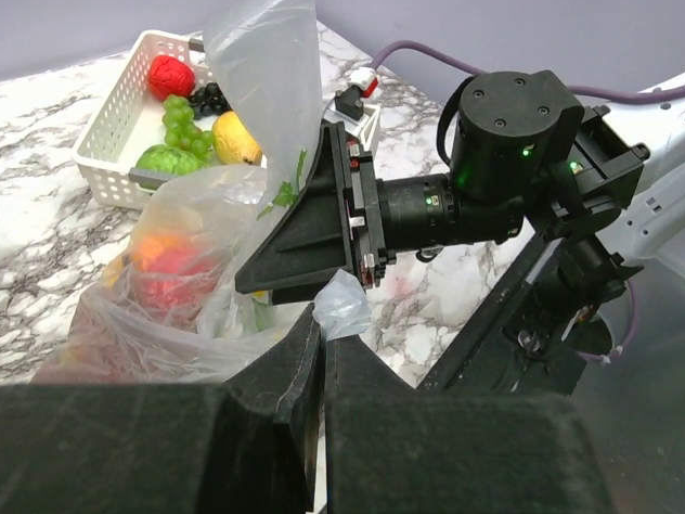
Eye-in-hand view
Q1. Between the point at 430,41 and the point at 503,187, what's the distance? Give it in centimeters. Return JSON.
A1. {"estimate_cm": 67.8}

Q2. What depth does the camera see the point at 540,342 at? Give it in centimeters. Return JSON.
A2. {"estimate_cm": 56.0}

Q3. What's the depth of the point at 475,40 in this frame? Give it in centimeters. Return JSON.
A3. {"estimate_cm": 77.3}

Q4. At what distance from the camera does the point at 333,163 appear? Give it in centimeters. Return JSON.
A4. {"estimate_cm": 27.7}

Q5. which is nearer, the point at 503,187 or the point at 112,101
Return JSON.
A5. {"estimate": "point at 503,187"}

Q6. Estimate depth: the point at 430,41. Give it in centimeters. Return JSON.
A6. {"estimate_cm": 82.8}

